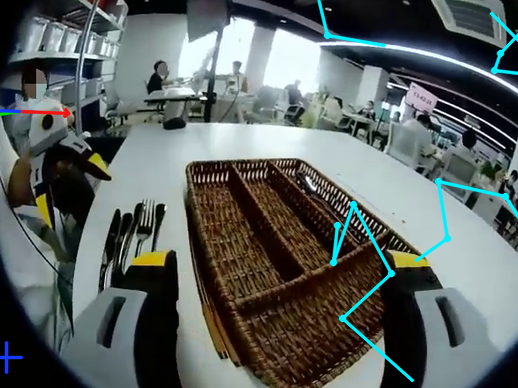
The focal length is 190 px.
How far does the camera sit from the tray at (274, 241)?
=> ~22.5 cm
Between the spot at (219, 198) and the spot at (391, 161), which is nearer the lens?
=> The spot at (219, 198)
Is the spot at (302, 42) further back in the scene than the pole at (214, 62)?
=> Yes
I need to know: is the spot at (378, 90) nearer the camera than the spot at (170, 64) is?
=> No
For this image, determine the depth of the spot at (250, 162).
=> ~36.3 cm
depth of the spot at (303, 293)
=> ~18.8 cm
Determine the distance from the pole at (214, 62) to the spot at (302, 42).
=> ~405.5 cm
